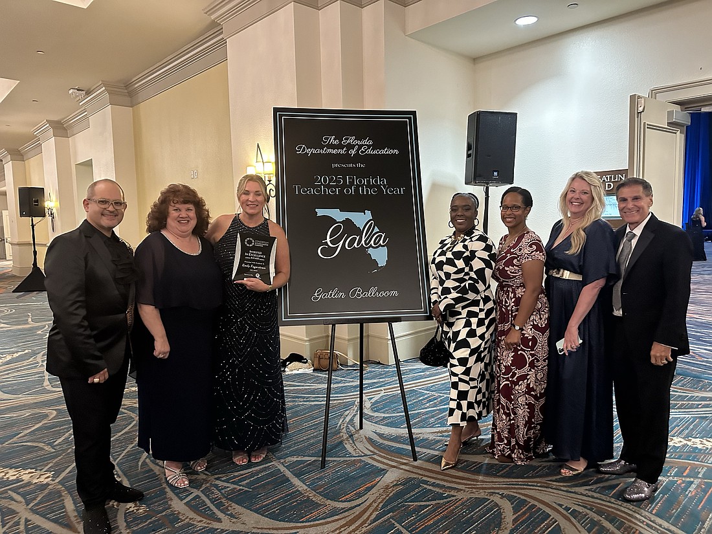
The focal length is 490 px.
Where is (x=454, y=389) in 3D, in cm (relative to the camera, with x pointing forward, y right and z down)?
(286, 57, 72)

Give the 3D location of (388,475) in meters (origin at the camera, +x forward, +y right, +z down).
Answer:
(2.75, 0.18, 1.17)

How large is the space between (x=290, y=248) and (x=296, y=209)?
231 mm

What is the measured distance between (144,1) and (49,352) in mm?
4683

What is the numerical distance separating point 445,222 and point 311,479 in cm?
333

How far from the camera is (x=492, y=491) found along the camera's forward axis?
2.56 metres

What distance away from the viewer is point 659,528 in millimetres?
2221

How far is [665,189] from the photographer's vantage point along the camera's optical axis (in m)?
4.27

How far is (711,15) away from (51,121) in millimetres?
12137

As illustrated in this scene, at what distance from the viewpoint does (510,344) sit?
8.96 feet

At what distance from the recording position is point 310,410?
3744mm

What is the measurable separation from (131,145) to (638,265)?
8.50m

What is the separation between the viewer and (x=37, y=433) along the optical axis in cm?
347

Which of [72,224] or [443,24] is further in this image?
[72,224]

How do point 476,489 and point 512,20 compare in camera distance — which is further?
point 512,20

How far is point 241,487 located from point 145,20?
18.3ft

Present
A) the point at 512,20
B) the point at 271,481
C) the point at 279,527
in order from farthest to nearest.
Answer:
the point at 512,20 → the point at 271,481 → the point at 279,527

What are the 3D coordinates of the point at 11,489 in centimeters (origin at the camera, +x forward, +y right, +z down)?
(272, -191, 124)

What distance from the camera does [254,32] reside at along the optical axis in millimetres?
5129

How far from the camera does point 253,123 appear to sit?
5281 mm

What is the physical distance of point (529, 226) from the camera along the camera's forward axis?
5.38 meters

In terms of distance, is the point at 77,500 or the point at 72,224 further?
the point at 72,224

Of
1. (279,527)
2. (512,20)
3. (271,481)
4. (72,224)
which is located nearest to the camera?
(279,527)
